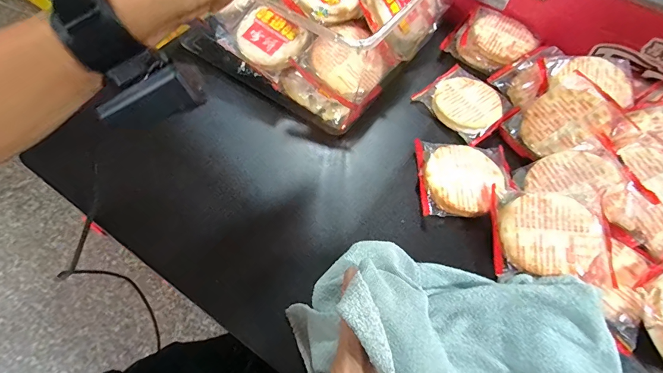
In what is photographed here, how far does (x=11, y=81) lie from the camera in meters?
0.222

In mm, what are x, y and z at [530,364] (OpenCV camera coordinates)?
(154, 138, 287)

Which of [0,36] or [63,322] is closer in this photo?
[0,36]

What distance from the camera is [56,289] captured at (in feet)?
3.288

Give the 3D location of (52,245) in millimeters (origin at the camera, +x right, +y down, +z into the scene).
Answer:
(-812, 171, 1072)

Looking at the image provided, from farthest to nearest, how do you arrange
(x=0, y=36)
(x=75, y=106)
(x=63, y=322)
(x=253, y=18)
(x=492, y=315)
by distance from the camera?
(x=63, y=322)
(x=253, y=18)
(x=492, y=315)
(x=75, y=106)
(x=0, y=36)

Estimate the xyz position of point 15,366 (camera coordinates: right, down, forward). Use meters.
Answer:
(-0.776, 0.441, 0.907)

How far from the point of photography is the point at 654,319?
0.303 meters

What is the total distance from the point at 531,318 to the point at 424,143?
0.645ft

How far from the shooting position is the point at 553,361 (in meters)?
0.280

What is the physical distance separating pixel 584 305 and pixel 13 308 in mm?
1264

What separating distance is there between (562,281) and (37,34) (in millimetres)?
414

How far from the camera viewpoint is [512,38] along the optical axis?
469mm

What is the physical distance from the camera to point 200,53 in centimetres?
47.2

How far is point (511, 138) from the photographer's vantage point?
420 mm

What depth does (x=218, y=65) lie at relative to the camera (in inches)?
18.12

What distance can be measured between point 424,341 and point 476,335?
0.282 ft

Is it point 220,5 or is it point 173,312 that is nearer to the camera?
point 220,5

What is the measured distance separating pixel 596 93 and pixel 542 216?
153mm

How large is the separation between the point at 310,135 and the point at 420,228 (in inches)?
6.25

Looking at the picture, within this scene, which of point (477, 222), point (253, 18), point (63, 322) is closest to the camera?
point (477, 222)

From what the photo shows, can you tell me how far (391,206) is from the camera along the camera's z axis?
38.0 centimetres

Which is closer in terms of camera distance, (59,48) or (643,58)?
(59,48)
